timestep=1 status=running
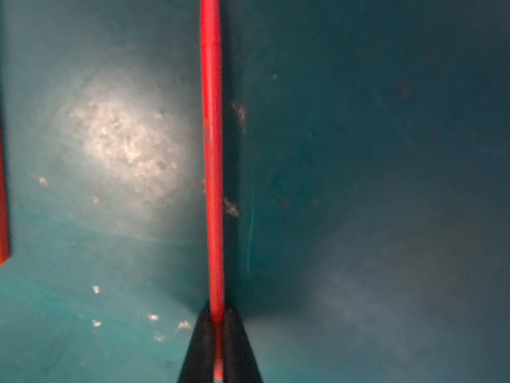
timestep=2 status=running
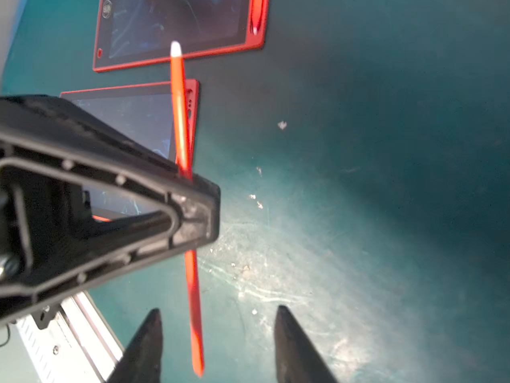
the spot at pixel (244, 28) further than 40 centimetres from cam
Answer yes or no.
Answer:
No.
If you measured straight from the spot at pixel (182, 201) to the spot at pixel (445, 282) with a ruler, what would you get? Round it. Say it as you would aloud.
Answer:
Seventeen centimetres.
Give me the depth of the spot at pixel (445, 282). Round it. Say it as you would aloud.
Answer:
Eighteen centimetres.
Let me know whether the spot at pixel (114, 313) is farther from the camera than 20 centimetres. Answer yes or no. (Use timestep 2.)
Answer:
Yes.
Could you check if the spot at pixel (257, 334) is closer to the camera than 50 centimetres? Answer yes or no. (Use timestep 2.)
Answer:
Yes.
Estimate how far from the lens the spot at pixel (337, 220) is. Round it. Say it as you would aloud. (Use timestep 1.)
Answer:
Eight centimetres.
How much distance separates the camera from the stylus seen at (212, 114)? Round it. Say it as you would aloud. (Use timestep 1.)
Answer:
Six centimetres.
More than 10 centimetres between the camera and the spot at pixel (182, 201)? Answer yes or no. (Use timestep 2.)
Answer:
No.
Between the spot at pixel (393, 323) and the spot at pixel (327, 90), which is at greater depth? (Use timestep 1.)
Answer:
The spot at pixel (393, 323).
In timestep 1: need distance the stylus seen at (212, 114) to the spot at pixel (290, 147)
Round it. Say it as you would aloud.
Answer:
Two centimetres.
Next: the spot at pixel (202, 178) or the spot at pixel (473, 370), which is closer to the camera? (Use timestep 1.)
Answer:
The spot at pixel (202, 178).
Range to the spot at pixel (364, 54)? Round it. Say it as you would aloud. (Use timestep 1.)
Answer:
Seven centimetres.
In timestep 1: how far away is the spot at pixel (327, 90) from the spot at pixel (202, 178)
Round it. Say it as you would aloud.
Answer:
Four centimetres.
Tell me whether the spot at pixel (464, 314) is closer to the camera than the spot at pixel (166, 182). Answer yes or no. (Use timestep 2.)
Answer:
No.
